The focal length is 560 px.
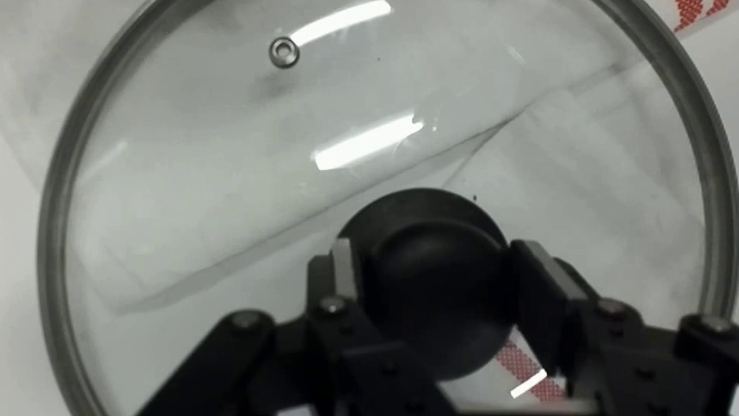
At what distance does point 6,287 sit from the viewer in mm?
216

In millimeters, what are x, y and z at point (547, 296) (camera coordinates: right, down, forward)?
(45, 22, 145)

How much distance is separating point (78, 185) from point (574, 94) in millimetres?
189

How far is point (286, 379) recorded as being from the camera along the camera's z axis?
4.49 inches

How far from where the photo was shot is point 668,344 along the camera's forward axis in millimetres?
125

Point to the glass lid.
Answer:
(297, 181)

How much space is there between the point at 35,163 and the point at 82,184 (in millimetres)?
28

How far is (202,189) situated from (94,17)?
78mm

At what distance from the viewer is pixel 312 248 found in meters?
0.219

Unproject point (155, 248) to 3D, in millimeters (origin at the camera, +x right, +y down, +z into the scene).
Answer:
(-81, 15, 208)

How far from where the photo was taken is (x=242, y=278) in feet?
0.713

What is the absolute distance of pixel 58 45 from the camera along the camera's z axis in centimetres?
20.8

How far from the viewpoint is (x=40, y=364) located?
22.0 centimetres

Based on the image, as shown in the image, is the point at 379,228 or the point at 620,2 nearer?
the point at 379,228

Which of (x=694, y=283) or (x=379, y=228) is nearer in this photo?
(x=379, y=228)

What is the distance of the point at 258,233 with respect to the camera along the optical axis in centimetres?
21.2

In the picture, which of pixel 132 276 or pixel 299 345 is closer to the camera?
pixel 299 345
